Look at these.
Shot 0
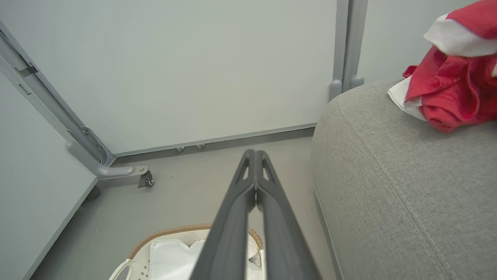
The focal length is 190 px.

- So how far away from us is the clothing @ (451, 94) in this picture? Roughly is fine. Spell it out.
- nineteen centimetres
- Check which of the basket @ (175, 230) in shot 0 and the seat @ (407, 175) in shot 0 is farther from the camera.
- the basket
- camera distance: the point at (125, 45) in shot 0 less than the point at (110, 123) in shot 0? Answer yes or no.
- yes
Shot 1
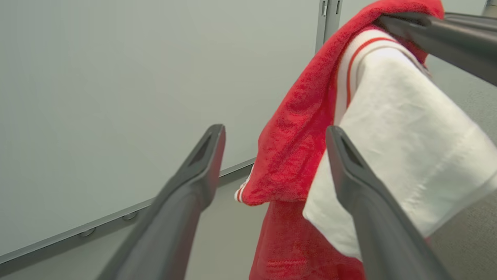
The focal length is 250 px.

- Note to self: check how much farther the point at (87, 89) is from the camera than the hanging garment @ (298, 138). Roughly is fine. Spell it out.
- thirty-three centimetres
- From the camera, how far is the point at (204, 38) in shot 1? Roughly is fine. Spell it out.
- fifty-five centimetres
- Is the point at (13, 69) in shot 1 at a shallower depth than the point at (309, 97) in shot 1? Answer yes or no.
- no
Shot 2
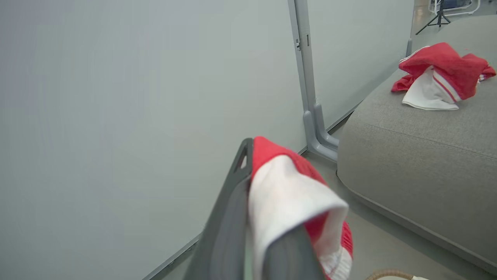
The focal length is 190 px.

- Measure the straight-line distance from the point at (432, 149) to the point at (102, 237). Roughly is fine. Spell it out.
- seventy-nine centimetres
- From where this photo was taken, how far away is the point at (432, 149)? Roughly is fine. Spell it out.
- thirty-six centimetres
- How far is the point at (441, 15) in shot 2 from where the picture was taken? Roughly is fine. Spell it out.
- one hundred sixty-four centimetres
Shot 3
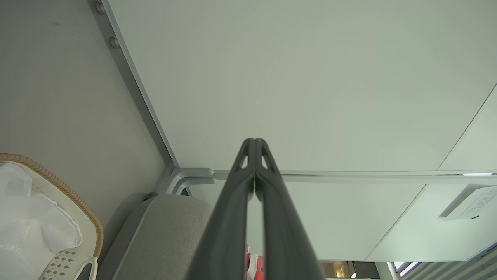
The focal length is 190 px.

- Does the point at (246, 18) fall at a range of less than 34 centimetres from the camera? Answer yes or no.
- no
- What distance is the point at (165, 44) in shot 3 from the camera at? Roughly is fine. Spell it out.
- fifty-six centimetres
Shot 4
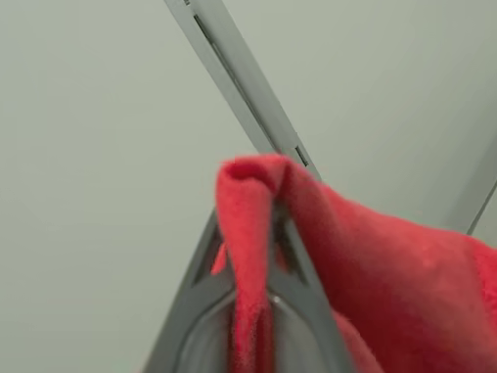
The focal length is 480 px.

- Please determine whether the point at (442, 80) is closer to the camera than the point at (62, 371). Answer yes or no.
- no
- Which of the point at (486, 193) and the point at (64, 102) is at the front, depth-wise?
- the point at (64, 102)
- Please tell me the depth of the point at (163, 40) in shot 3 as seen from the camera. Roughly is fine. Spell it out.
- fifty-five centimetres
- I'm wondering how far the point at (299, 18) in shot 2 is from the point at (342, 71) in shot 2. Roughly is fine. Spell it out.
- thirty-four centimetres
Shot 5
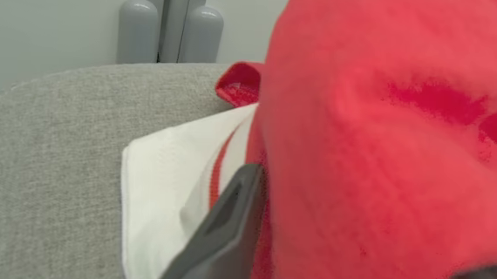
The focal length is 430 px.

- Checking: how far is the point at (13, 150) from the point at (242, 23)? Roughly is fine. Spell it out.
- thirty-nine centimetres
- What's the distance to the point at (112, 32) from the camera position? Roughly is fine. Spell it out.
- fifty-three centimetres
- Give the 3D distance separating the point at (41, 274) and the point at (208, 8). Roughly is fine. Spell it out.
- forty-two centimetres
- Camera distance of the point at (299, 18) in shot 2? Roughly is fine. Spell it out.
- fifty-nine centimetres
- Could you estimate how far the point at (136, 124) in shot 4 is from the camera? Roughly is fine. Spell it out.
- fifty-nine centimetres
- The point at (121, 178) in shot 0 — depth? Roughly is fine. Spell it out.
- eighty-seven centimetres
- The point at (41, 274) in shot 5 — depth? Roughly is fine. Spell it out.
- sixteen centimetres
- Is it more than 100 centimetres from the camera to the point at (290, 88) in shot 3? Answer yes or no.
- no
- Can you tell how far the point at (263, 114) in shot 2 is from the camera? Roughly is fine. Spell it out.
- sixty-four centimetres
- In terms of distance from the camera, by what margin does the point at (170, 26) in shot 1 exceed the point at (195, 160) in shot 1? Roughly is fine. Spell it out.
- forty-two centimetres
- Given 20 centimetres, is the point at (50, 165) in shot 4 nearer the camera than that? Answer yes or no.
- no
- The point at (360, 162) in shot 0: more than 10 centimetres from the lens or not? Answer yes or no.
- yes
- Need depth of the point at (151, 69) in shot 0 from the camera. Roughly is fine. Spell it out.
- sixty-two centimetres
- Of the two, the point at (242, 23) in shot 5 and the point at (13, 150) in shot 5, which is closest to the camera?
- the point at (13, 150) in shot 5
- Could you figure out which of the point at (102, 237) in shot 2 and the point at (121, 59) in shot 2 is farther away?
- the point at (102, 237) in shot 2
